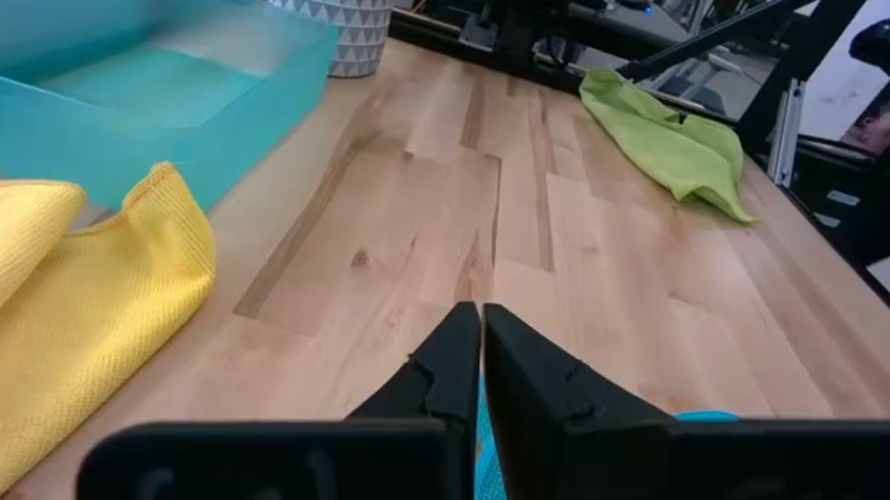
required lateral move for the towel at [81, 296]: left
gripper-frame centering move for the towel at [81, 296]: 15.0 cm to the left, then 2.9 cm down
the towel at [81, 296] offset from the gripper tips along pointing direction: 7.0 cm
